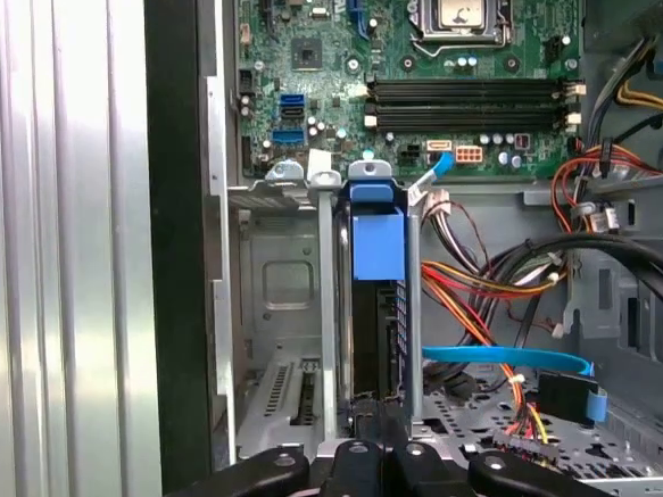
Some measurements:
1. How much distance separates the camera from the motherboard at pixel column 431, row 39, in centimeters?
31.2 centimeters.
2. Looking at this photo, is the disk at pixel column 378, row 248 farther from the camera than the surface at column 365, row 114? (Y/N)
N
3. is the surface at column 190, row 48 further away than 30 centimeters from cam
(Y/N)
N
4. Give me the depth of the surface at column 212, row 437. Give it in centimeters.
16.9 centimeters or so.
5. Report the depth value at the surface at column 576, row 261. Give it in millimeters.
The camera is 281 millimeters from the surface at column 576, row 261.
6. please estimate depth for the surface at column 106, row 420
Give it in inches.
The depth is 13.3 inches.
